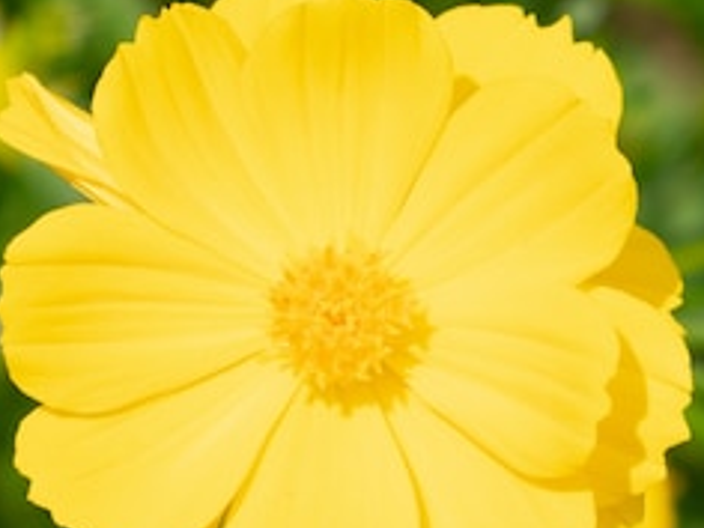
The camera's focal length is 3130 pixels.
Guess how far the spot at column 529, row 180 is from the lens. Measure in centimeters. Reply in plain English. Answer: As far as I can tell, the spot at column 529, row 180 is 25.2 cm from the camera.
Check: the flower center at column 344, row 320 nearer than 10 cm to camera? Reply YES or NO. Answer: NO
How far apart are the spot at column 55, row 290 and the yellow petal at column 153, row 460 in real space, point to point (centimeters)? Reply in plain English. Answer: A string stretched from the spot at column 55, row 290 to the yellow petal at column 153, row 460 would measure 1.7 cm.
